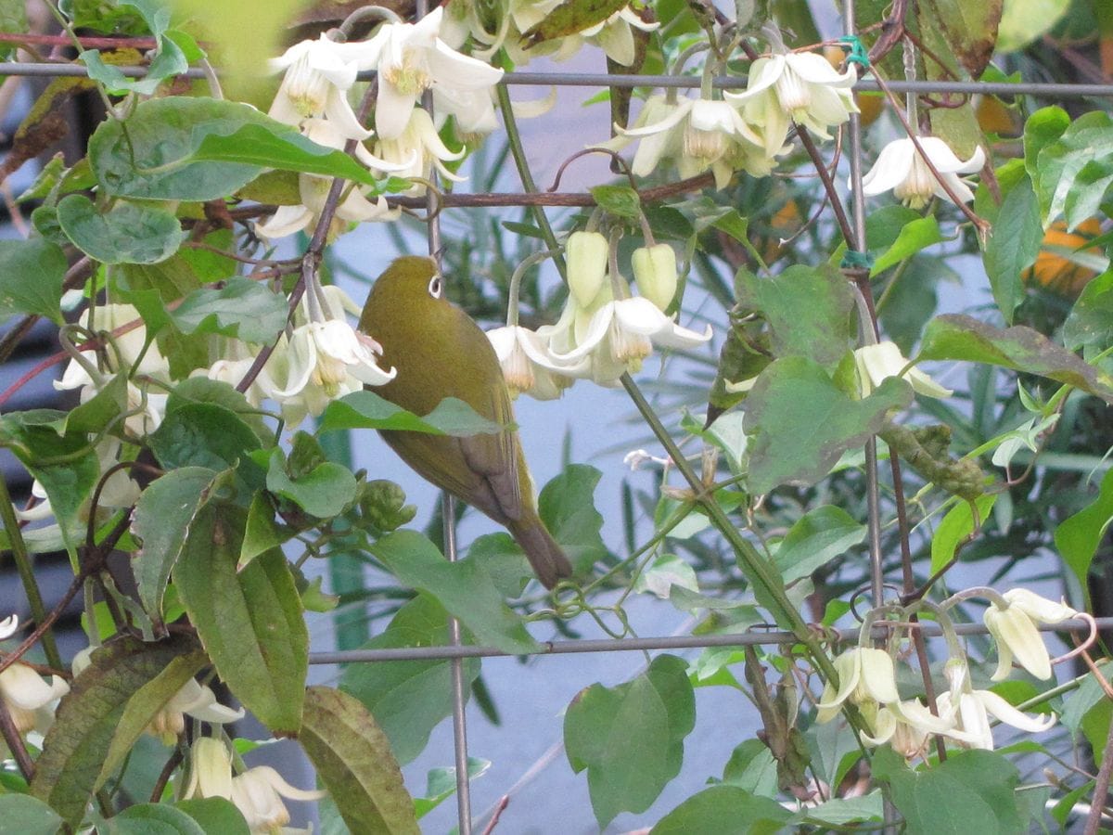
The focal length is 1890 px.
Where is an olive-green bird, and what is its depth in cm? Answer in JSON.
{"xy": [460, 375], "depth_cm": 63.7}
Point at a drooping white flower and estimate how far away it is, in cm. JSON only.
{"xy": [694, 139], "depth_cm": 52.8}
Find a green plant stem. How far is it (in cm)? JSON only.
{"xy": [736, 541], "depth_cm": 52.6}
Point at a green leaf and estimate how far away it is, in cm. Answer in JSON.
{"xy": [202, 149], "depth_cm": 43.7}
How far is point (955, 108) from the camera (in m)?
0.567
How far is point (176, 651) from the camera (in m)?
0.485
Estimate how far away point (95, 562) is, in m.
0.496
